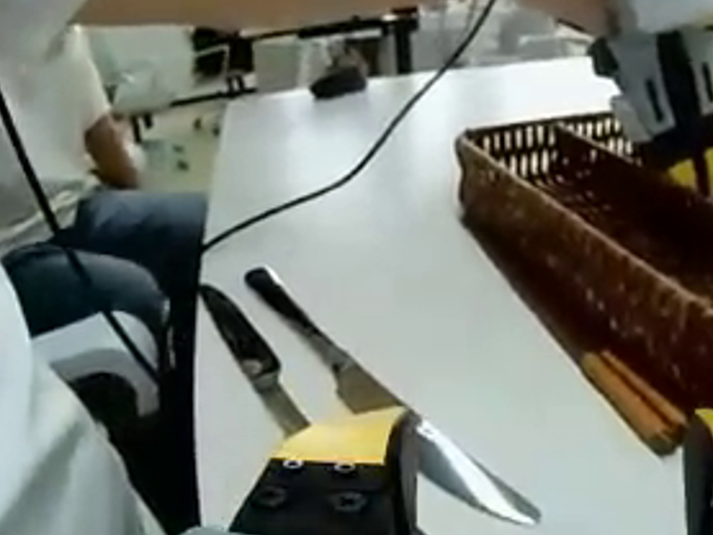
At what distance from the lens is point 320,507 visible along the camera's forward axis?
0.274 ft

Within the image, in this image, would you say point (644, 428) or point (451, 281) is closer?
point (644, 428)

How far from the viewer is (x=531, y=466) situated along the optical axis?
7.22 inches

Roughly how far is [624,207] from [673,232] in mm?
48

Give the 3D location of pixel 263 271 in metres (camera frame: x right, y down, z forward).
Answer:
(-0.058, 0.003, 0.335)

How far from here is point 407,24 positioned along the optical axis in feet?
3.252

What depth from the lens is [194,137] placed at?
11.144 ft

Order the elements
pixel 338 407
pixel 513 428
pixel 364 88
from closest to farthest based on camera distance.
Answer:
pixel 513 428
pixel 338 407
pixel 364 88

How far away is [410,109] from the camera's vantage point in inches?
25.84

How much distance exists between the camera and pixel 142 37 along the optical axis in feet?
11.728

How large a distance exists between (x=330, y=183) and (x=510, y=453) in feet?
1.020

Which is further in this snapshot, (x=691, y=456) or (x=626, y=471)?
(x=626, y=471)

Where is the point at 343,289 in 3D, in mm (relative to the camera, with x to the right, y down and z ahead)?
(-8, 12, 311)

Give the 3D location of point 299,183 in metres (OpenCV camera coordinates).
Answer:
(-0.050, -0.069, 0.467)

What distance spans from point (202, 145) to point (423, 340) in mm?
3218

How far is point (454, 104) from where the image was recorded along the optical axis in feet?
2.172

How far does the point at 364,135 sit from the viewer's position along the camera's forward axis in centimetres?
57.7

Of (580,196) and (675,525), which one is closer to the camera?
(675,525)

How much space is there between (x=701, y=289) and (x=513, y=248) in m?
0.110

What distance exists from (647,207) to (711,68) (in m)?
0.099

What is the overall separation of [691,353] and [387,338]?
0.462 ft

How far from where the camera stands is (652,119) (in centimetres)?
27.1

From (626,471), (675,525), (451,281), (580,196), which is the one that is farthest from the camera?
(580,196)
